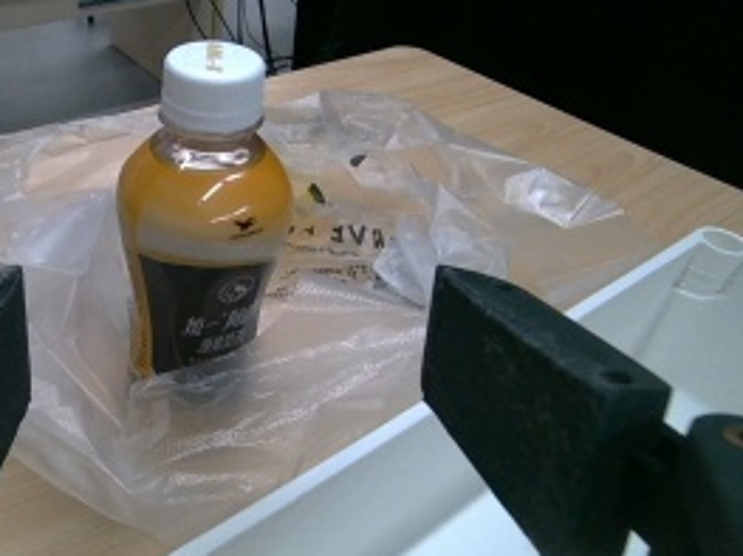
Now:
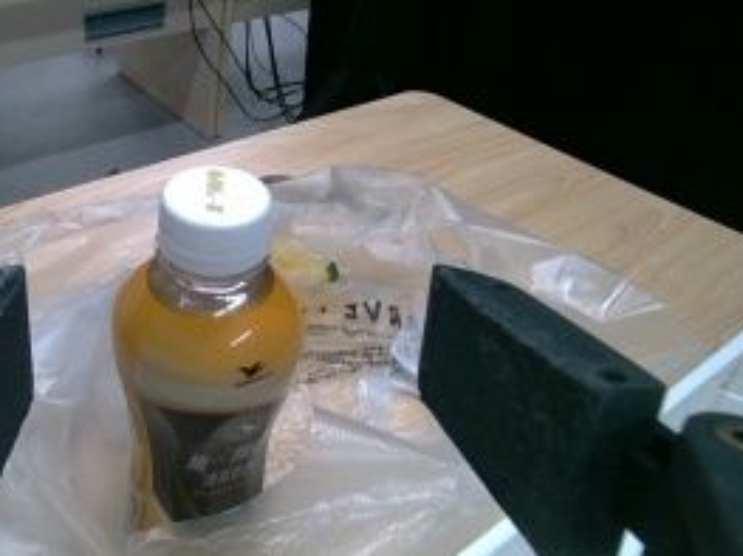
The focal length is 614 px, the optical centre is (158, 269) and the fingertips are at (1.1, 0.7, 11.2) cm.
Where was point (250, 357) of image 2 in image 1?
[244, 211]
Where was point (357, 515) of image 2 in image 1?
[338, 357]
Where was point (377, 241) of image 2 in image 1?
[362, 169]
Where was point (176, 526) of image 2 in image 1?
[174, 373]
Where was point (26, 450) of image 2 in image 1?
[34, 323]
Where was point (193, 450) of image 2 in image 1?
[190, 308]
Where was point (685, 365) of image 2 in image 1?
[636, 260]
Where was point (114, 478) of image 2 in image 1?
[115, 354]
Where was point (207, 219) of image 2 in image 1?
[208, 75]
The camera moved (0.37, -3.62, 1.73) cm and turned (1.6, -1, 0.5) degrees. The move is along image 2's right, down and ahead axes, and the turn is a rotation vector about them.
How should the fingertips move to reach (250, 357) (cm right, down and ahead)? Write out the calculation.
In image 1: (244, 211)
Lens distortion: small
Without the rotation = (244, 211) rotated by (-1.6, 1, -0.5) degrees = (254, 227)
Shift in y = 227 - 357 = -130 px
Pixels from centre = 227 - 269 = -42 px
Depth = (focal length * move down - pixels from centre * move ahead) / shift = (614 * (-3.62) - (-42) * 1.73) / (-130) = (-2222.68 - (-72.66)) / (-130) = -2150.02 / (-130) = 16.5 cm
Right of the camera = (x - centre x) * depth / focal length = (250 - 158) * 16.5 / 614 = 2.5 cm
Down from the camera = (y - centre y) * depth / focal length = (357 - 269) * 16.5 / 614 = 2.4 cm
Offset = (right, down, depth) - fingertips = (2.5, 2.4, 16.5) - (1.1, 0.7, 11.2) = (1.4, 1.7, 5.3) cm
Would closing now pinch that exact spot? no
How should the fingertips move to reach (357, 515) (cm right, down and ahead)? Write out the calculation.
In image 1: (338, 357)
Lens distortion: small
Without the rotation = (338, 357) rotated by (-1.6, 1, -0.5) degrees = (351, 373)
Shift in y = 373 - 515 = -142 px
Pixels from centre = 373 - 269 = 104 px
Depth = (focal length * move down - pixels from centre * move ahead) / shift = (614 * (-3.62) - 104 * 1.73) / (-142) = (-2222.68 - 179.92) / (-142) = -2402.6 / (-142) = 16.9 cm
Right of the camera = (x - centre x) * depth / focal length = (357 - 158) * 16.9 / 614 = 5.5 cm
Down from the camera = (y - centre y) * depth / focal length = (515 - 269) * 16.9 / 614 = 6.8 cm
Offset = (right, down, depth) - fingertips = (5.5, 6.8, 16.9) - (1.1, 0.7, 11.2) = (4.4, 6.1, 5.7) cm
Would closing now pinch that exact spot? no
